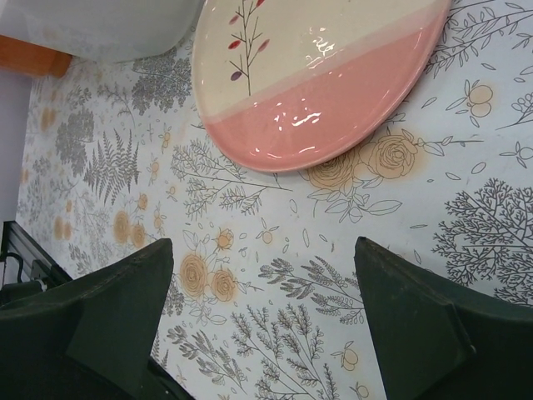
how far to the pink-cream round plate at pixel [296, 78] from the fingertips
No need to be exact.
about 13cm
